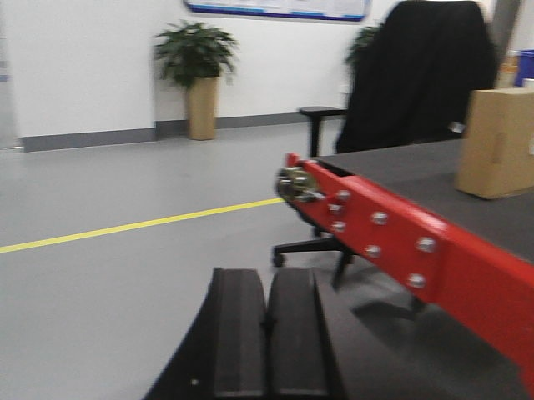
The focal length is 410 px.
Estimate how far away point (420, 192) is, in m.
0.71
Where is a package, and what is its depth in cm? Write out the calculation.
Location: (500, 142)
Opposite edges: (494, 89), (494, 198)
Apparent size = 198 - 89 = 109 px
True size ~ 18.9 cm
Depth = focal length * true size / apparent size = 410 * 18.9 / 109 = 71.1 cm
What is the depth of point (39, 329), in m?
1.41
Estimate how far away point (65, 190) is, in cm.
247.3
